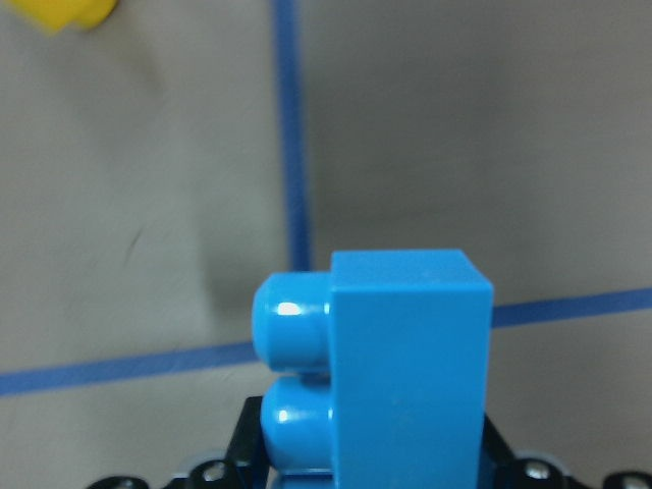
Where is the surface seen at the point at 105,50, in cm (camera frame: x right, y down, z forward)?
(-9.4, -7.9, 19.5)

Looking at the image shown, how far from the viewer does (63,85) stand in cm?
19.6

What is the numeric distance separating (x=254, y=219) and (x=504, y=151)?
11.4 cm

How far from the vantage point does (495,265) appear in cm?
21.8

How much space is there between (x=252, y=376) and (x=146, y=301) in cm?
5.8

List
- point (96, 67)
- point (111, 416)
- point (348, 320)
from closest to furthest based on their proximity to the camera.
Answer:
point (348, 320), point (96, 67), point (111, 416)

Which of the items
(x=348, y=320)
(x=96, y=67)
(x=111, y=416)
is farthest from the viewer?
(x=111, y=416)

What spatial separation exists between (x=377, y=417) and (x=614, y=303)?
0.531 feet

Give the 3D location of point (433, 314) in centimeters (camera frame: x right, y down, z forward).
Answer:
(2.3, 1.7, 11.1)

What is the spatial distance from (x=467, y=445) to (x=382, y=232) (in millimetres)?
109

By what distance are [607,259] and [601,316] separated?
28 millimetres

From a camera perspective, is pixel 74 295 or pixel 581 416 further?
pixel 581 416

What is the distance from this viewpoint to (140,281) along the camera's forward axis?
0.688 feet

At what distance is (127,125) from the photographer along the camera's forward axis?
19.9cm

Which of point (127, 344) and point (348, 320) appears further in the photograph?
point (127, 344)

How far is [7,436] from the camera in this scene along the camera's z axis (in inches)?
8.51

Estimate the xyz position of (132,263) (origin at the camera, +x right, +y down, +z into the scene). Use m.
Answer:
(-0.088, 0.009, 0.209)

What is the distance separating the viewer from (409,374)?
4.55 inches

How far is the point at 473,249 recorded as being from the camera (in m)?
0.217

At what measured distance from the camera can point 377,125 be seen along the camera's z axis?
0.205 meters

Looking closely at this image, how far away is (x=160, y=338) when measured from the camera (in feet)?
0.701

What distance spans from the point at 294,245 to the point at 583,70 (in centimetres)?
14.7
